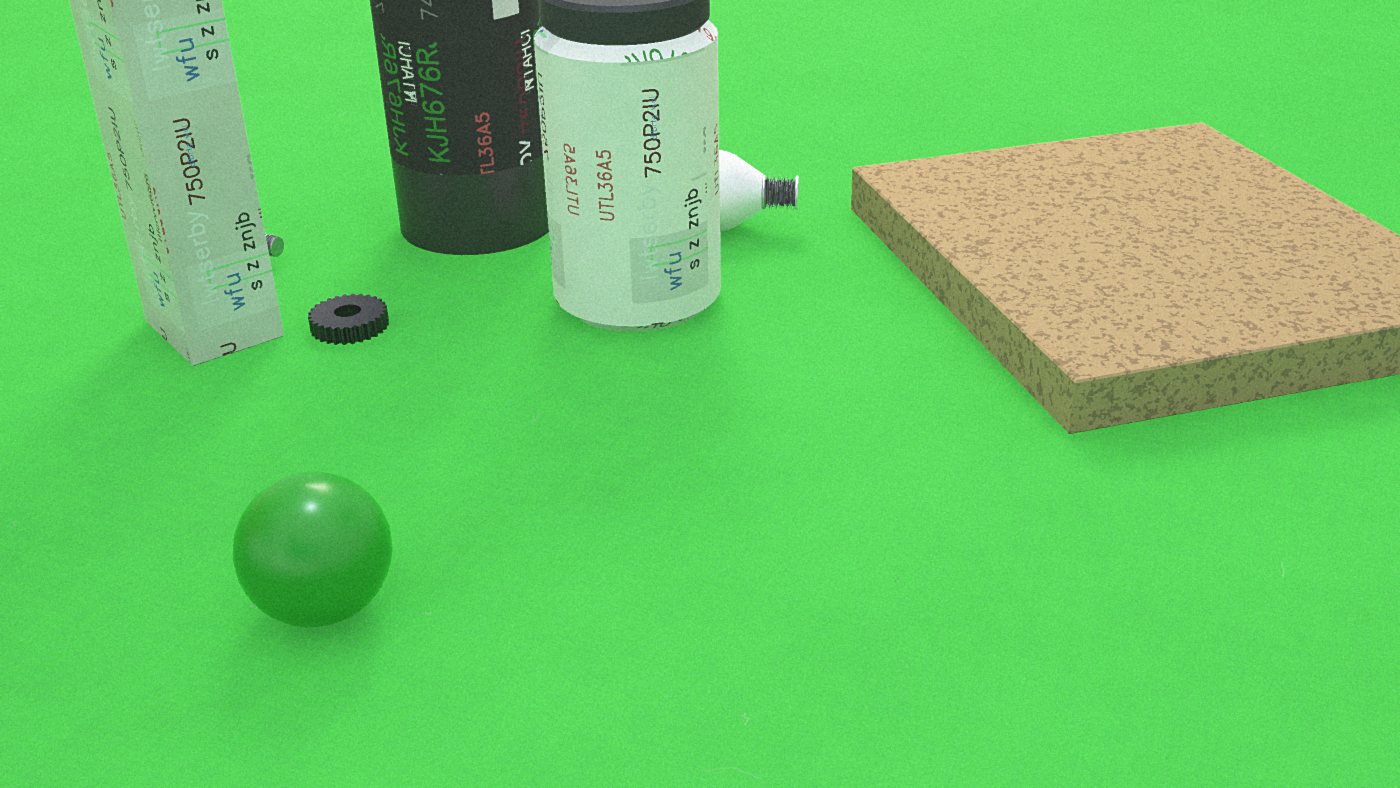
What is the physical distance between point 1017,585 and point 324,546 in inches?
8.40

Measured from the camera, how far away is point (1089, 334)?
0.55 meters

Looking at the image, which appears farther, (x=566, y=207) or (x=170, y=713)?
(x=566, y=207)

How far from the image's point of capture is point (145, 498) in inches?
20.01

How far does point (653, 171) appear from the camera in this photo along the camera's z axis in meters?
0.57

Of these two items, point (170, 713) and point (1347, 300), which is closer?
point (170, 713)

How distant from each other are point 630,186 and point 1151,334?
20.9 centimetres

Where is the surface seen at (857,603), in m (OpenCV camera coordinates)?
(0.049, 0.065, 0.451)

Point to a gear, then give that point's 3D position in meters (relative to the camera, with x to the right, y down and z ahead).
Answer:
[348, 319], at (-0.148, -0.031, 0.607)

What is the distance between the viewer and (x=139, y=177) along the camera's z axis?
1.834ft

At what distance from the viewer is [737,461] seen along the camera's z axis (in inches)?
20.53

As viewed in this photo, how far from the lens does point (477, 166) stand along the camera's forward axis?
657mm

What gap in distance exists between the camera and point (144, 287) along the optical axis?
1.994 feet

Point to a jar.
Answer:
(631,159)

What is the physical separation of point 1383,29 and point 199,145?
0.78 metres

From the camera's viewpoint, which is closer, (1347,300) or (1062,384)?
(1062,384)

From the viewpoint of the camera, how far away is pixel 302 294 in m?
0.65

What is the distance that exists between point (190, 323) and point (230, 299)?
1.9cm

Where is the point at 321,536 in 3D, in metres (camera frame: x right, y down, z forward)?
(-0.110, 0.041, 0.419)
